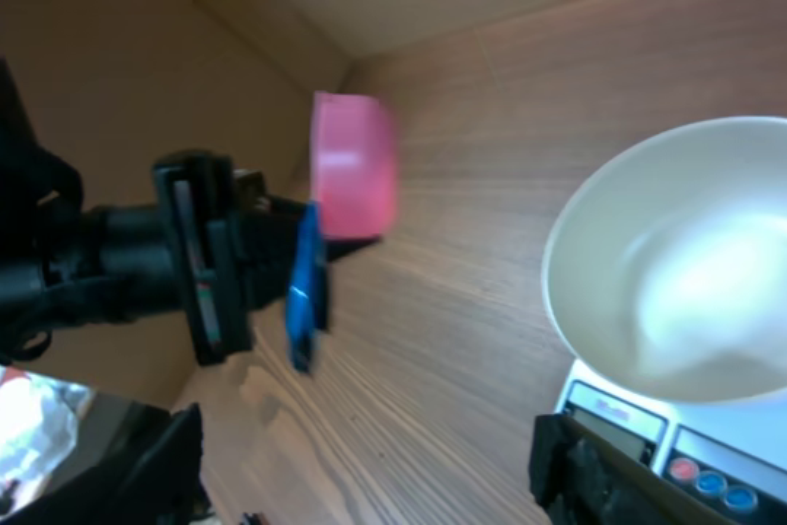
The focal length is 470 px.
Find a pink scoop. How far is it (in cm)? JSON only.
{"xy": [354, 166], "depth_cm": 21.1}
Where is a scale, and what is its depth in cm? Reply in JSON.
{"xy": [749, 454], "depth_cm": 26.3}
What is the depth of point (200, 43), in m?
0.816
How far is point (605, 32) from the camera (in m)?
0.503
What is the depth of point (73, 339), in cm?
78.3
